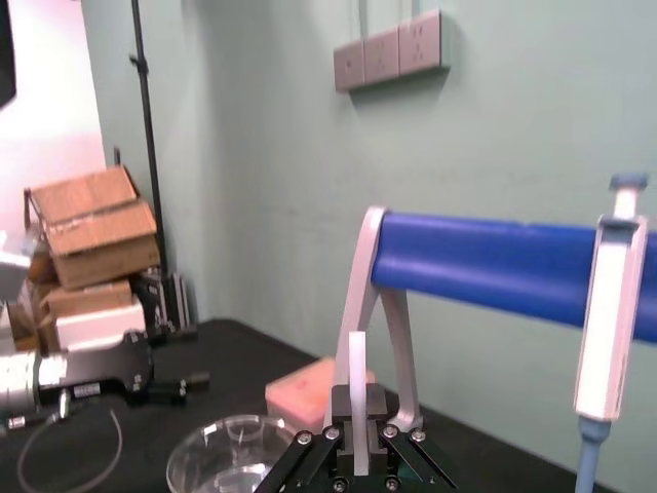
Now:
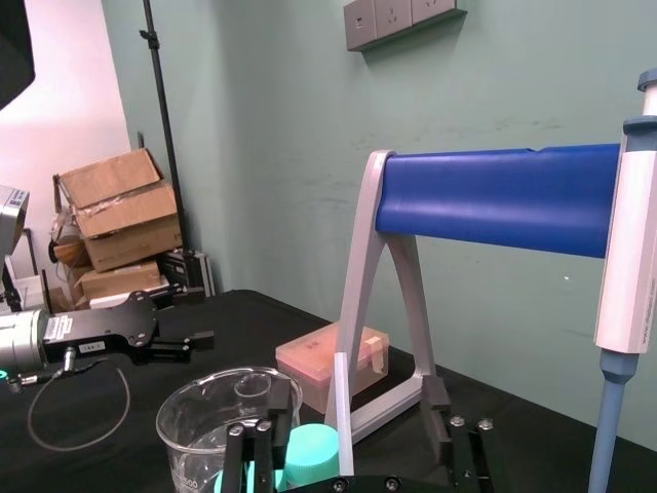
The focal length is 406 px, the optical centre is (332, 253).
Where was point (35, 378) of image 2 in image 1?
[23, 421]
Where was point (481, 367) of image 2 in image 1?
[456, 400]
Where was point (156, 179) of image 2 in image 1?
[133, 197]
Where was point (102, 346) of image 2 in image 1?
[96, 389]
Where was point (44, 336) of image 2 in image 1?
[39, 379]
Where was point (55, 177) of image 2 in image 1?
[27, 192]
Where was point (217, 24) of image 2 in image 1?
[205, 51]
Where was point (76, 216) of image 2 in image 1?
[47, 232]
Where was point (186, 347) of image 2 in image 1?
[183, 391]
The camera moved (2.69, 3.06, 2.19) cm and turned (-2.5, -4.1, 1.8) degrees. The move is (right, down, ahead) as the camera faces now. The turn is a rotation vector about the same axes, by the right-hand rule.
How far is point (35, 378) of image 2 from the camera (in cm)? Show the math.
Match in image 1: (23, 421)
Lens distortion: small
Without the rotation = (23, 421) rotated by (2.5, 4.1, -1.8) degrees = (76, 402)
Parallax in x = 76 - 35 = 41 px
Pixels from centre = 76 - 332 = -256 px
Depth = (focal length × move right - pixels from centre × move ahead) / parallax = (406 × 2.69 - (-256) × 2.19) / 41 = (1092.14 - (-560.64)) / 41 = 1652.78 / 41 = 40.3 cm
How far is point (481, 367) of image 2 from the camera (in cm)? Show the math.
Match in image 1: (456, 400)
Lens distortion: small
Without the rotation = (456, 400) rotated by (2.5, 4.1, -1.8) degrees = (491, 379)
Parallax in y = 379 - 367 = 12 px
Pixels from centre = 379 - 253 = 126 px
Depth = (focal length × move down - pixels from centre × move ahead) / parallax = (406 × 3.06 - 126 × 2.19) / 12 = (1242.36 - 275.94) / 12 = 966.42 / 12 = 80.5 cm
